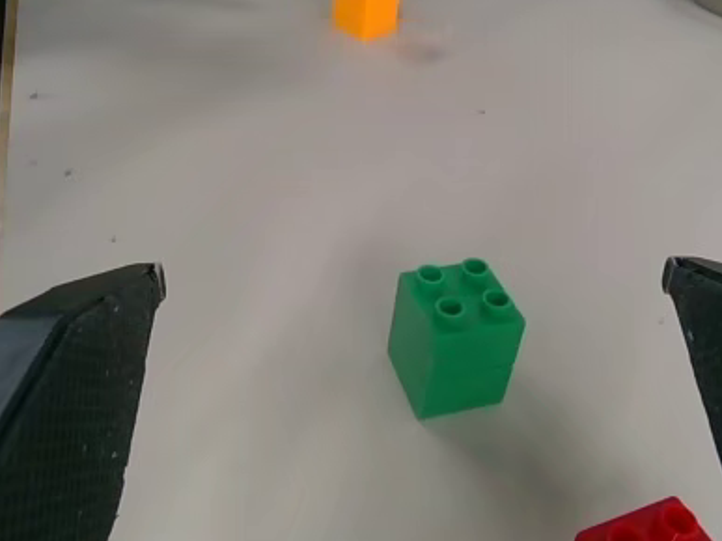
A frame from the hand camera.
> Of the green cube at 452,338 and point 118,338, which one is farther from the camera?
The green cube at 452,338 is further.
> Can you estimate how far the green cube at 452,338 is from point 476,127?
Around 19.8 centimetres, point to point.
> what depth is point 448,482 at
About 22.3 centimetres.
